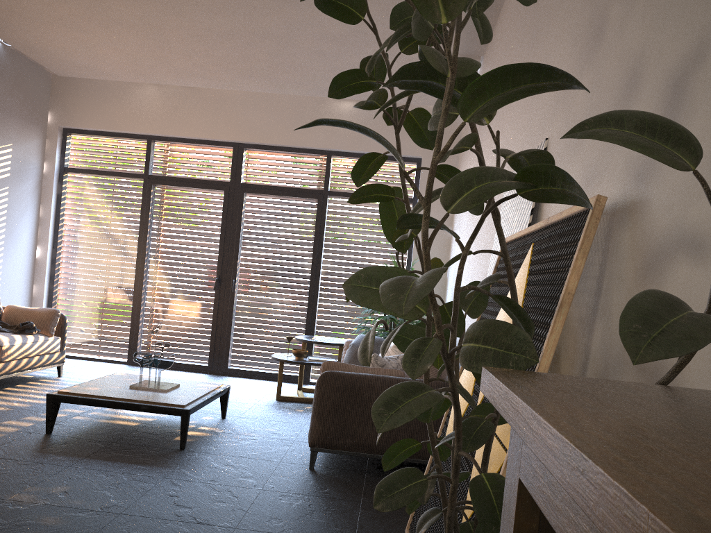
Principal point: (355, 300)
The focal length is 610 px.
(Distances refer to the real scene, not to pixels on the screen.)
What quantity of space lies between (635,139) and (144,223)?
7587 mm

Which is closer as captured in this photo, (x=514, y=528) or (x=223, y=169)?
(x=514, y=528)

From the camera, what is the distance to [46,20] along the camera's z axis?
5631 millimetres

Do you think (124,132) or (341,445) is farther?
(124,132)

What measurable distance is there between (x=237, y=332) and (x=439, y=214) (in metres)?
2.91

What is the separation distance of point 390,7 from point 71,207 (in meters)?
5.15

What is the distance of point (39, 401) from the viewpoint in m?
5.38

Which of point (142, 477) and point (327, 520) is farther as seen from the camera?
point (142, 477)

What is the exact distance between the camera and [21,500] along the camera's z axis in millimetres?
3182

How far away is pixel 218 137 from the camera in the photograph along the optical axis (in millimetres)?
7568

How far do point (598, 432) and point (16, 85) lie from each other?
26.5ft

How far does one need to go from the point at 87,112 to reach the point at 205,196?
1.79m

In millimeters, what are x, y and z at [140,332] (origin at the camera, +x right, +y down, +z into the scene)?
(-2737, 405, 7831)

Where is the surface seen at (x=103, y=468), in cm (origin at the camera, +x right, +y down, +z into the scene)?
(-156, 104, 379)

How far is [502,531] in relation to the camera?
91cm

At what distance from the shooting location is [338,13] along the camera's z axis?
197cm

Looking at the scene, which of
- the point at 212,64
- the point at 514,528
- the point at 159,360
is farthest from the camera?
the point at 212,64

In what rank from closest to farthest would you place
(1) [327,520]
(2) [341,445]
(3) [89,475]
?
(1) [327,520] < (3) [89,475] < (2) [341,445]

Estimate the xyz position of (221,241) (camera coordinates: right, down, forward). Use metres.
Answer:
(-1.67, -0.73, 7.68)

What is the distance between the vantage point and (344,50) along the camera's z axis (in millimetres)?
5644

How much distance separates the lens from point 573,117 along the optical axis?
92.6 inches

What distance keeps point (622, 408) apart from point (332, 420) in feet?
11.7

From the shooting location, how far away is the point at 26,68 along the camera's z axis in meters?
7.17
